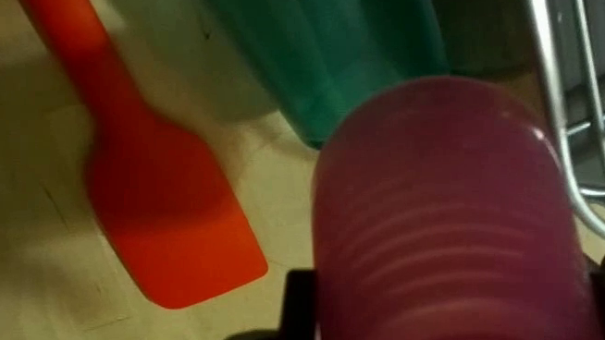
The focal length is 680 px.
Q: what is distance of the spot at pixel (376, 318) to the camera
(Unit: cm) A rough figure will do. Just the number.
A: 13
Q: If I'm looking through this camera, how far away is the spot at pixel (471, 3)? (Unit: cm) A rough figure will do. Just the number.
A: 21
Q: Please give distance of the spot at pixel (471, 3) from the spot at pixel (547, 28). (Unit: cm) A rough figure will do. Just the number.
A: 3
Q: How far back from the lens is the spot at pixel (547, 28)? (Unit: cm) A rough figure will do. Just the number.
A: 18
Q: Work out how far the spot at pixel (565, 281) is from the spot at pixel (174, 238). (Unit: cm) A rough figure will do. Just the number.
A: 20
Q: the depth at the spot at pixel (551, 244)? (Unit: cm) A rough figure will do. Just the number.
A: 14
Q: How long would a straight line from the spot at pixel (598, 221) to the spot at pixel (551, 244) be? (Unit: cm) A rough figure will do. Just the number.
A: 7
Q: How much distance separates the camera from the spot at pixel (174, 238)? (Unit: cm) A rough figure will do. Just the number.
A: 30
